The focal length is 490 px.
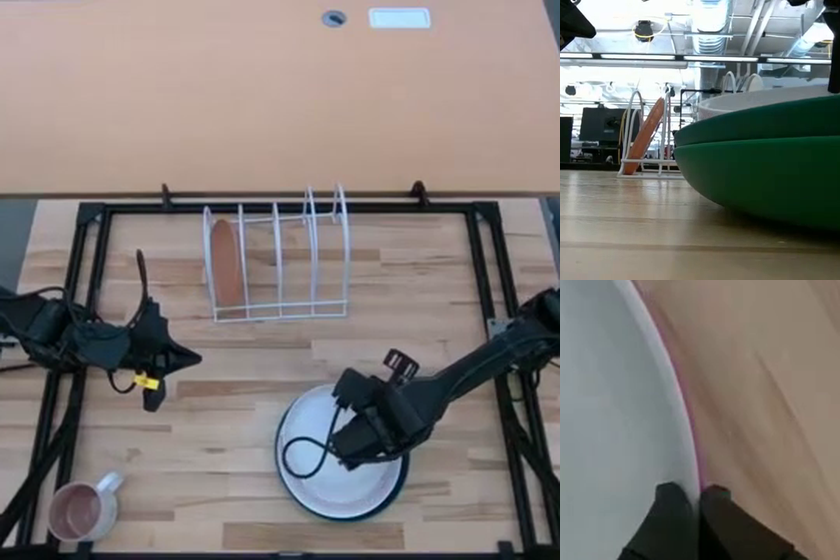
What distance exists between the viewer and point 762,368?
0.24 metres

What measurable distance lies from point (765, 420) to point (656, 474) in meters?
0.12

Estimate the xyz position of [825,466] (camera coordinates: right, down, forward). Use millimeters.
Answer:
(62, 24, 252)

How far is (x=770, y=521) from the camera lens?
9.46 inches

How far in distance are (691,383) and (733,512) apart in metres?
0.14

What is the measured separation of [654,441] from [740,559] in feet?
0.18

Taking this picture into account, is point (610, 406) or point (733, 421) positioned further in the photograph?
point (733, 421)

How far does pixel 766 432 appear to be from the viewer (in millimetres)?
240

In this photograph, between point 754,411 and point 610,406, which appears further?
point 754,411

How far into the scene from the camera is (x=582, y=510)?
0.429 ft

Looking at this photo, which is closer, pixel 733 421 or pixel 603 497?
pixel 603 497

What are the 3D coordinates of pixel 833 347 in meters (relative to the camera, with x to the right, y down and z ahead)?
(0.066, -0.037, 0.255)

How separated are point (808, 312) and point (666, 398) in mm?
152

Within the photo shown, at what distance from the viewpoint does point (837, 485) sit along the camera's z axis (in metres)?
0.26

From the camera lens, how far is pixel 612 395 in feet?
0.41

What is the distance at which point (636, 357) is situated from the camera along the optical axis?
0.12 m

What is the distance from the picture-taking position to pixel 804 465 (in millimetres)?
248

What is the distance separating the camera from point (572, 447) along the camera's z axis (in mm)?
129

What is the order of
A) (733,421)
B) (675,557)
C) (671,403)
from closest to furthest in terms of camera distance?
(675,557), (671,403), (733,421)

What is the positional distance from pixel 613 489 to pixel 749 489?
0.12 meters

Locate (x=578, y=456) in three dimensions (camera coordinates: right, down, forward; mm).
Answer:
(-33, 10, 129)

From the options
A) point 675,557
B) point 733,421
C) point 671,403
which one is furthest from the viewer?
point 733,421
